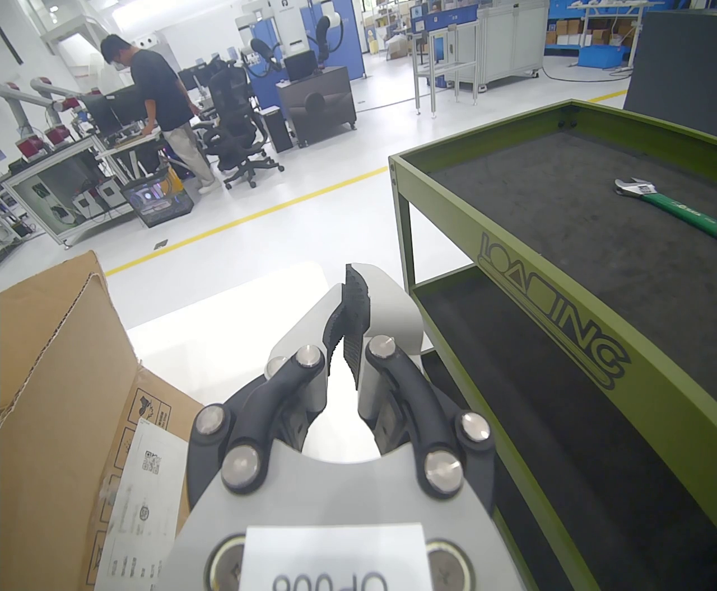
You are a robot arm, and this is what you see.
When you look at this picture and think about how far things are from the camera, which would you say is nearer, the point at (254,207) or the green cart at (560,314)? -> the green cart at (560,314)
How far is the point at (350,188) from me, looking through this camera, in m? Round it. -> roughly 2.02 m
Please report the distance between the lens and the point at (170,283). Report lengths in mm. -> roughly 1679 mm
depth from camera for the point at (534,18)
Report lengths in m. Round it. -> roughly 2.36 m
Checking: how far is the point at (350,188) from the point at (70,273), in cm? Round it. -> roughly 196 cm
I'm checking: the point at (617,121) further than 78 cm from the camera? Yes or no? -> no
